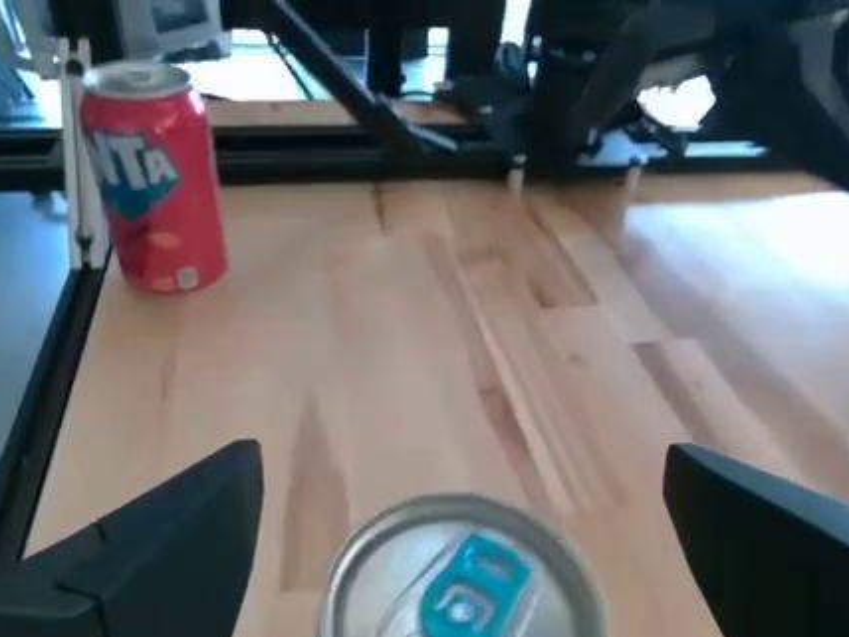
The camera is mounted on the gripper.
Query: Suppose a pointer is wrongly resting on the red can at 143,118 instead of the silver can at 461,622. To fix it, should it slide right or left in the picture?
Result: Right
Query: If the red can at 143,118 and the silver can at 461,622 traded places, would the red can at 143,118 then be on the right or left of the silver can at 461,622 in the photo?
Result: Right
